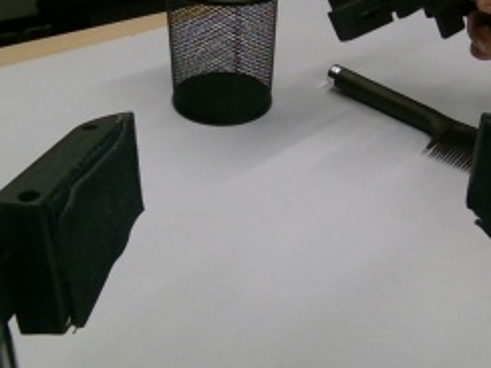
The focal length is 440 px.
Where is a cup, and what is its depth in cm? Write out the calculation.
Pixel: (222, 39)
Edge pixels: (170, 45), (274, 45)
Apparent size = 274 − 170 = 104 px
Physical size ≈ 7.6 cm
Distance = focal length × physical size ÷ apparent size = 440 × 7.6 ÷ 104 = 32.2 cm
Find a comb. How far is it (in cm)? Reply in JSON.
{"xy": [399, 109], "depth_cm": 35.5}
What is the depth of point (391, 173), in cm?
30.3
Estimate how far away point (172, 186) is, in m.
0.278
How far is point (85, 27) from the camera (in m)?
1.059
